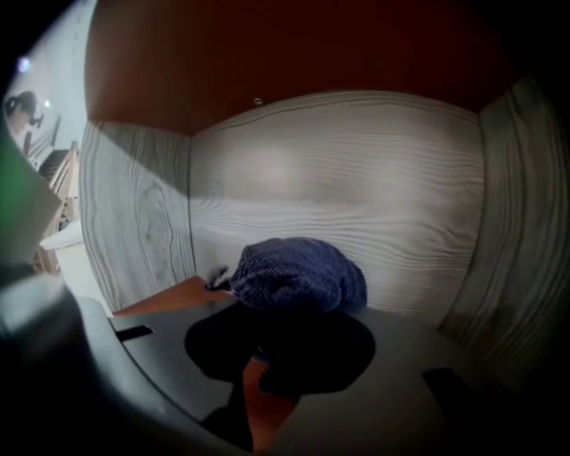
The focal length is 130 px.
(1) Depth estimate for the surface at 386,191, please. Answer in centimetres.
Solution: 7.3 cm or so.
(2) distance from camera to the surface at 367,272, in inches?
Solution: Depth: 3.4 in.
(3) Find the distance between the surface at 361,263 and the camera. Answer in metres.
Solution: 0.087 m.
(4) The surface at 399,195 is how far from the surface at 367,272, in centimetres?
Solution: Close to 5.7 cm.
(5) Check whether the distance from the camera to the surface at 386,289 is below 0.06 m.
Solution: No.
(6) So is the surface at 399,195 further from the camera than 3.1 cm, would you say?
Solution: Yes.
